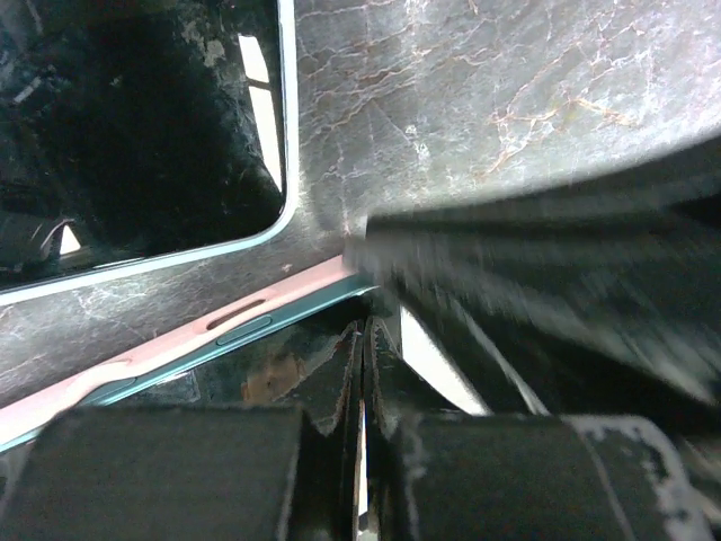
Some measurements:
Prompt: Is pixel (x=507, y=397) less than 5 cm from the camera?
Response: no

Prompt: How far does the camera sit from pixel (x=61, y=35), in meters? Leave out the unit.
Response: 0.074

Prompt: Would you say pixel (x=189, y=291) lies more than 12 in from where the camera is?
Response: no

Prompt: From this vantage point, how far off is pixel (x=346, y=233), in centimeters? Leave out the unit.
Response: 14.6

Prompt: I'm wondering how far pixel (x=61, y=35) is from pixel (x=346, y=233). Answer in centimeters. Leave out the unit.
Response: 8.9

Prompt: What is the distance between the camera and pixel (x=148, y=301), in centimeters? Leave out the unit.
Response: 12.5

